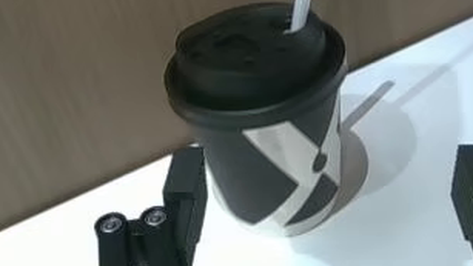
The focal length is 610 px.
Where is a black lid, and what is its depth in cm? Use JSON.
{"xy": [236, 62], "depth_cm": 26.8}
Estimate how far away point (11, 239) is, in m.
0.348
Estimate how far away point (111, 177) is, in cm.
37.7
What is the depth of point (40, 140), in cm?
34.4
